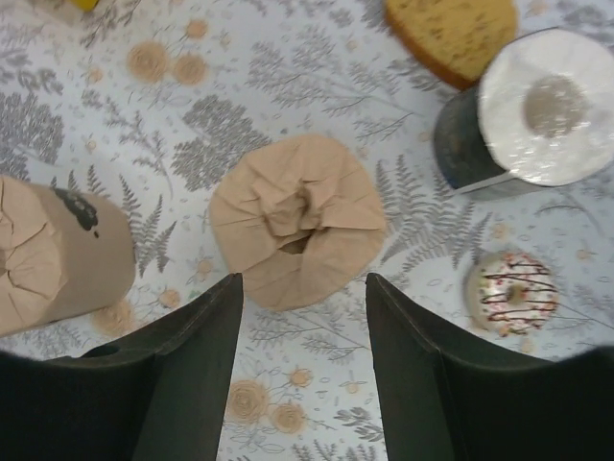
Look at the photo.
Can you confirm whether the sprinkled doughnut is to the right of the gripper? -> yes
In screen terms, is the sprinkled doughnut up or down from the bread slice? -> down
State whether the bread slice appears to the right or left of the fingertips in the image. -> right
